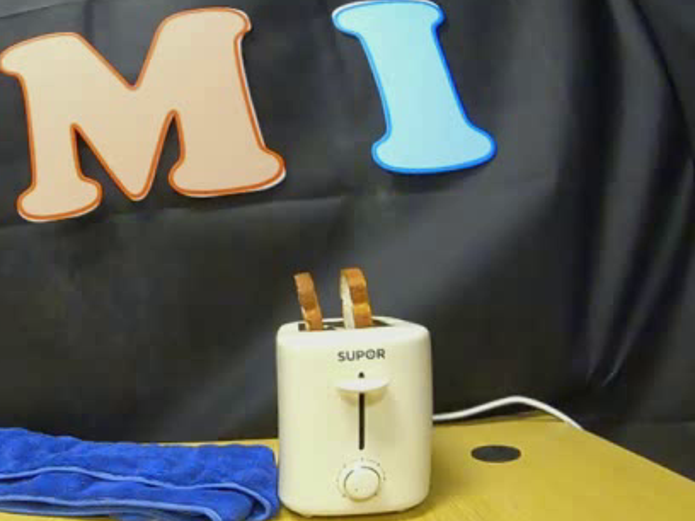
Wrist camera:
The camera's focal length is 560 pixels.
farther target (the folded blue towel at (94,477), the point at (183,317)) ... point at (183,317)
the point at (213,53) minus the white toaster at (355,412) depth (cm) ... 34.8
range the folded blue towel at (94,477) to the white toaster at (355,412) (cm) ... 24.5
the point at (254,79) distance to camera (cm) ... 75.7
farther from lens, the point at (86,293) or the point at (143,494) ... point at (86,293)
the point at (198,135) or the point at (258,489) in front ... point at (258,489)
